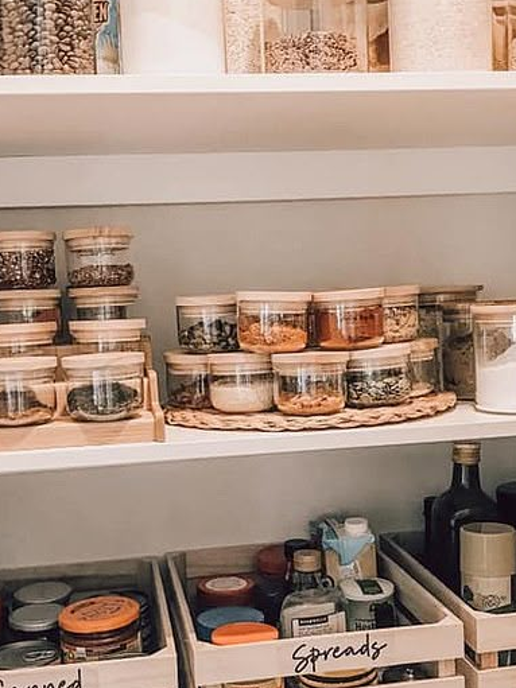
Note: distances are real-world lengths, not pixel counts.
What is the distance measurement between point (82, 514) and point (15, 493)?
10 centimetres

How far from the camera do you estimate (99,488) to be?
1457 millimetres

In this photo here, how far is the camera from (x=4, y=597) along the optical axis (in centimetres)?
137

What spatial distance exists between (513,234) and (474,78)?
0.48 meters

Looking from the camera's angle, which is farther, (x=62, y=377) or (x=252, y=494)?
(x=252, y=494)

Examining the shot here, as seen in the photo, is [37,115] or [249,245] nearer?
[37,115]

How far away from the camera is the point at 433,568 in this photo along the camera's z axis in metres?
1.42

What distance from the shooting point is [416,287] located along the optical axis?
50.2 inches

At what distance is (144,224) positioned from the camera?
1.45 m

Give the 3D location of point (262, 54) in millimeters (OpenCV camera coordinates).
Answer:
(4, -315, 1152)

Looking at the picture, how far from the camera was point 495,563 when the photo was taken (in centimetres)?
123

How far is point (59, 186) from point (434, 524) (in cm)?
69

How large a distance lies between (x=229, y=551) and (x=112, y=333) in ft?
1.50

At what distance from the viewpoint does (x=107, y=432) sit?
109 cm

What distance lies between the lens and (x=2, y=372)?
108 cm

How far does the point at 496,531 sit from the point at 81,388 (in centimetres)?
53

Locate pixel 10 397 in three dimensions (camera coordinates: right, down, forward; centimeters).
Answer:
(-26, 6, 108)

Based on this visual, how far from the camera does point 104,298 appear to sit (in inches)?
48.2

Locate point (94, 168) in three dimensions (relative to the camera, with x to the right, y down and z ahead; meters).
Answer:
(-0.22, -0.24, 1.41)

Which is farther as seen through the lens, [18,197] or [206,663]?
[18,197]

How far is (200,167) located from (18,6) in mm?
427
